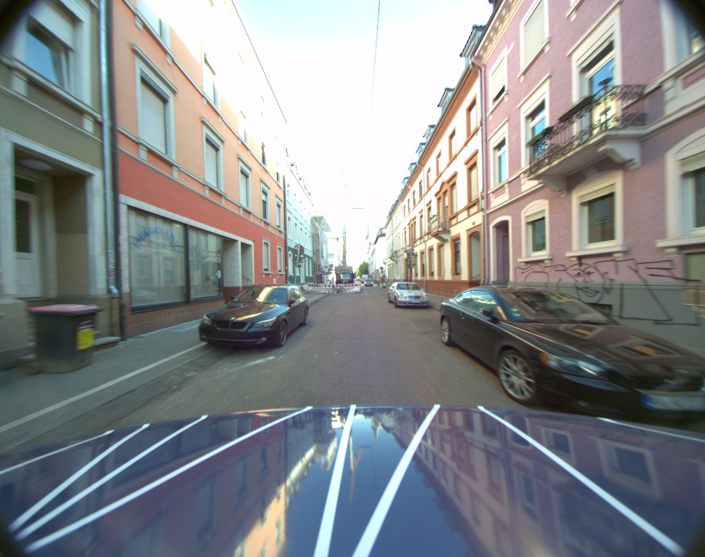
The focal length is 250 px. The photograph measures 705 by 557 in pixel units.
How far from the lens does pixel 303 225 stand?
26.6m

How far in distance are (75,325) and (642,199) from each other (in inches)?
433

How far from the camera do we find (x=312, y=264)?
3140 cm

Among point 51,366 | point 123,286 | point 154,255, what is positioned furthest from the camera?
point 154,255

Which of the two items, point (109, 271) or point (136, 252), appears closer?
point (109, 271)

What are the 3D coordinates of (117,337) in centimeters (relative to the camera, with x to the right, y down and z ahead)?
(-552, 132, 580)

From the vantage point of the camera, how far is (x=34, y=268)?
530 centimetres

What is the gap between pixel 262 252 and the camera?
49.5 feet

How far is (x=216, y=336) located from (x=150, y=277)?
3812 mm

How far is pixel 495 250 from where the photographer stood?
11070mm

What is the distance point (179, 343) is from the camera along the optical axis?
251 inches

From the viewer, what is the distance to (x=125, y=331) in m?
6.12

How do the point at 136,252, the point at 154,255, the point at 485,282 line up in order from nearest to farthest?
1. the point at 136,252
2. the point at 154,255
3. the point at 485,282

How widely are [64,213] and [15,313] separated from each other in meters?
2.49

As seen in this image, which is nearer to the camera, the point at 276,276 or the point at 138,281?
the point at 138,281

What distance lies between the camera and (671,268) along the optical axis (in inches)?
191

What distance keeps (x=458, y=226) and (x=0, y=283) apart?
16.6 metres

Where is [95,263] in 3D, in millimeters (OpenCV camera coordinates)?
(-5726, -393, 5487)

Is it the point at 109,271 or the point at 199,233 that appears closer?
the point at 109,271

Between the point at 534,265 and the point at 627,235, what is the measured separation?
301 cm

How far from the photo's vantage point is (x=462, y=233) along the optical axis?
14355 mm

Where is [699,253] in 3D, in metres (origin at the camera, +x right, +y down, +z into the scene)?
(6.15, -0.50, 4.41)

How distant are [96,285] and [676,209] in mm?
11968
